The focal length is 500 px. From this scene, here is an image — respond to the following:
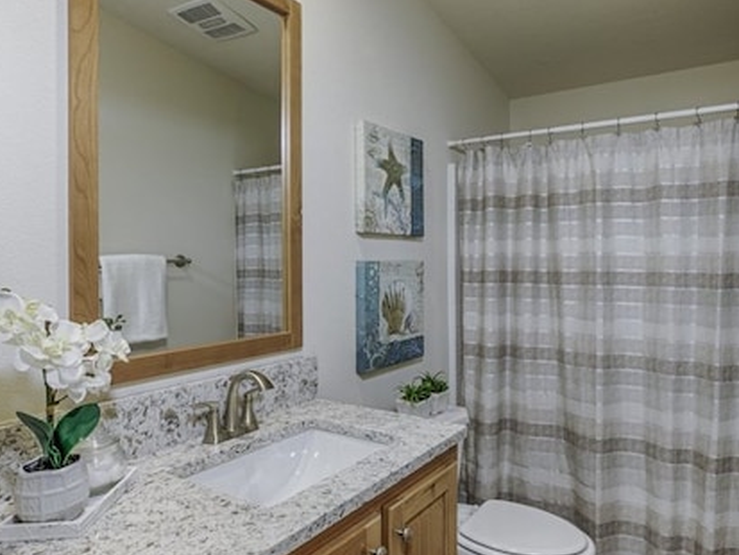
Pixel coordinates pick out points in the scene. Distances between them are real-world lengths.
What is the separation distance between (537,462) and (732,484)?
2.42 ft

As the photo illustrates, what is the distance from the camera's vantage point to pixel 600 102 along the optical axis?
2.87 meters

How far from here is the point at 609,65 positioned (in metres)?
2.61

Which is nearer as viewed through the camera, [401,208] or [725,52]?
[401,208]

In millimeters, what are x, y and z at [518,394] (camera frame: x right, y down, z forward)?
(681, 530, 2208)

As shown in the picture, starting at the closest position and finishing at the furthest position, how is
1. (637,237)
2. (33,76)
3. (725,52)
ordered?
(33,76) → (637,237) → (725,52)

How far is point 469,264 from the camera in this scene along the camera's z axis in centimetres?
234

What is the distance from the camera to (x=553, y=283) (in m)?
2.11

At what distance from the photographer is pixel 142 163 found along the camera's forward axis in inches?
49.0

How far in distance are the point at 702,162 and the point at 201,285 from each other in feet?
5.97

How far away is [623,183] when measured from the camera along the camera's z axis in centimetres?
193

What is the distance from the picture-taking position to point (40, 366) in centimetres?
89

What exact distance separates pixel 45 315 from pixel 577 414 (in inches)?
75.0

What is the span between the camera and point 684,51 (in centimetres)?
240

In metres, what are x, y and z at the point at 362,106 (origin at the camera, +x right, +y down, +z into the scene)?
(-0.02, -0.64, 1.84)

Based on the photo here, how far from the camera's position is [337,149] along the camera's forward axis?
1729 mm

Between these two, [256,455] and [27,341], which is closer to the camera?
[27,341]

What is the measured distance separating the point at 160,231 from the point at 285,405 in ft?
2.03

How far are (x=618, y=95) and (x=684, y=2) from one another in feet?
2.70

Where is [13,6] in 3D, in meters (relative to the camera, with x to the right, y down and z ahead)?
(-0.67, -0.52, 1.00)

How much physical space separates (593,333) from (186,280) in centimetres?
157

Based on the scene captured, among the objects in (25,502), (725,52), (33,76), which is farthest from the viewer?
(725,52)

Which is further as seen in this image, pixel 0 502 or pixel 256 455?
pixel 256 455
